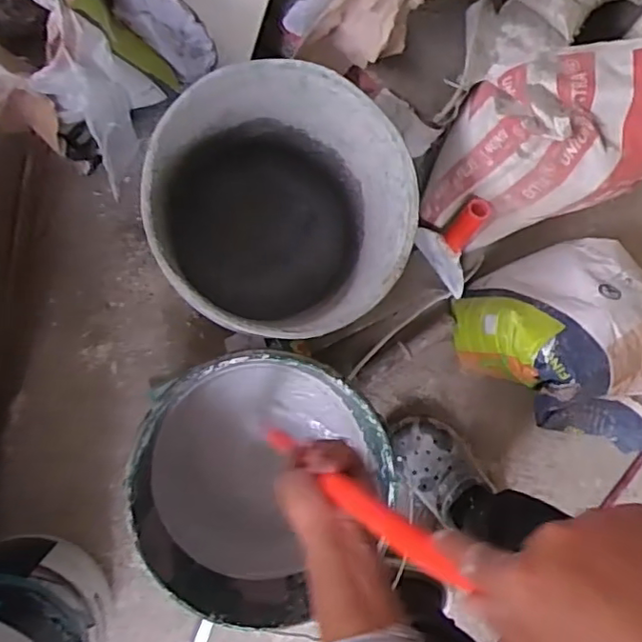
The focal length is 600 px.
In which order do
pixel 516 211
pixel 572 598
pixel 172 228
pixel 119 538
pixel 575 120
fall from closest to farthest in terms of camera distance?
pixel 572 598 < pixel 575 120 < pixel 172 228 < pixel 516 211 < pixel 119 538

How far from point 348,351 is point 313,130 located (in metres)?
0.373

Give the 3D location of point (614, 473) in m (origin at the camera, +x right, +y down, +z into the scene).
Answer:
(0.526, 0.274, 1.073)

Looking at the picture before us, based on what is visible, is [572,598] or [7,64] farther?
[7,64]

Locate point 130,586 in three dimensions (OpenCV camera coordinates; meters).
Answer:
(-0.298, 0.416, 0.938)

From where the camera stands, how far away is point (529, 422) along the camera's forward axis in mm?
1061

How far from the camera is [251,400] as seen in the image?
37.41 inches

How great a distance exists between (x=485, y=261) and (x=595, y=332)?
0.258 m

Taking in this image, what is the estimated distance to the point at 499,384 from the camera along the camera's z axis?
1053 millimetres

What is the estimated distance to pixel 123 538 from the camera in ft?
3.051

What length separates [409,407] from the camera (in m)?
1.023

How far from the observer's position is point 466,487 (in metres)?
0.932

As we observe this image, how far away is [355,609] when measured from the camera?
1.458 feet

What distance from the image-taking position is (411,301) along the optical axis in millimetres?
1022

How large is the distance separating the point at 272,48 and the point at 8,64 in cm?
36.9

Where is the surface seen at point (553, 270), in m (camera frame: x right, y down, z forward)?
(0.358, -0.077, 0.920)

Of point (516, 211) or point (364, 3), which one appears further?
point (516, 211)

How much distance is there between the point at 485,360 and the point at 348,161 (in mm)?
430

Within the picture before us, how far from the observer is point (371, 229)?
2.714 ft

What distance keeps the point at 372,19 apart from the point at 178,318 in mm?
537

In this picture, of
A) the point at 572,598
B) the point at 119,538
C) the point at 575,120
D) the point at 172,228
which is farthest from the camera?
the point at 119,538

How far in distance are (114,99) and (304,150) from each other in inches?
10.66

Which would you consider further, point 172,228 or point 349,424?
point 349,424
